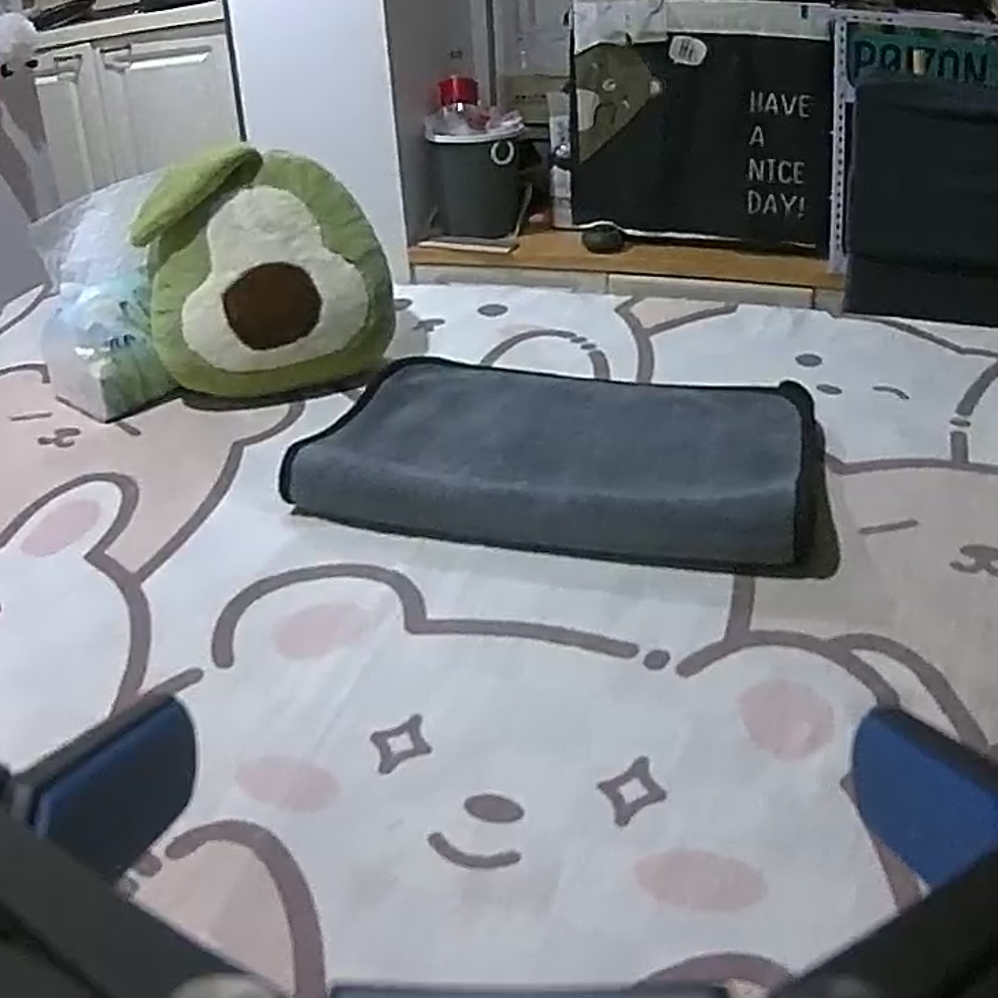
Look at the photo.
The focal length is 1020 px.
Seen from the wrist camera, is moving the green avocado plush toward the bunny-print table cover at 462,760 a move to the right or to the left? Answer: right
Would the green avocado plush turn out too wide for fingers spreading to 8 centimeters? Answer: Yep
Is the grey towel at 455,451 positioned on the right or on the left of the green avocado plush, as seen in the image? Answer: right
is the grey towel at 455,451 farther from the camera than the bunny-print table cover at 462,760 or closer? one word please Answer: farther
